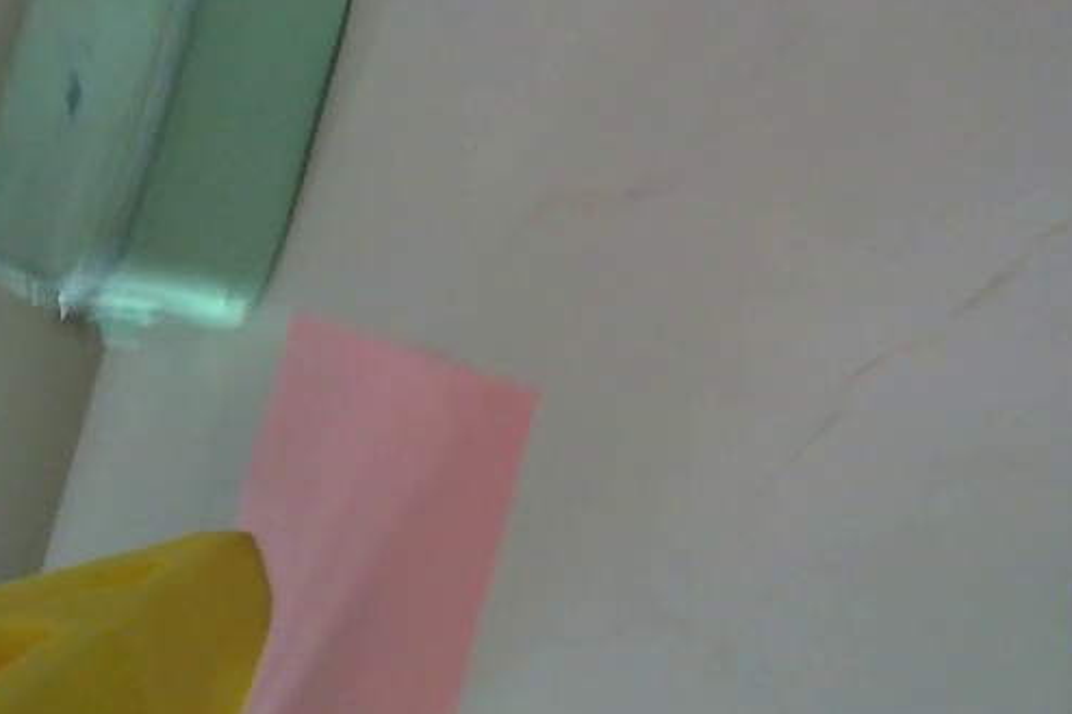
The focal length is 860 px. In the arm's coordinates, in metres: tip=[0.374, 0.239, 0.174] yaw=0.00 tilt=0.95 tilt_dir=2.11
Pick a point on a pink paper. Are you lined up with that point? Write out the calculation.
Pink paper: pixel (391, 445)
Spot straight below the gripper: (1035, 556)
Error right in the picture ≈ -0.268 m
Error up in the picture ≈ 0.043 m
Picture right, in the arm's axes = (cos(yaw), sin(yaw)) = (cos(0.00), sin(0.00)) = (1.000, 0.000)
Picture up, in the arm's axes = (-sin(yaw), cos(yaw)) = (0.000, 1.000)
Move = error right × picture right + error up × picture up = -0.268 × (1.000, 0.000) + 0.043 × (0.000, 1.000) = (-0.268, 0.043) m
New position = tip + move = (0.374, 0.239) + (-0.268, 0.043) = (0.106, 0.282) m
Length of the move = √((-0.268)² + 0.043²) = 0.271 m
Lined up (within 0.02 m)? 0.271 ≥ 0.02, so no
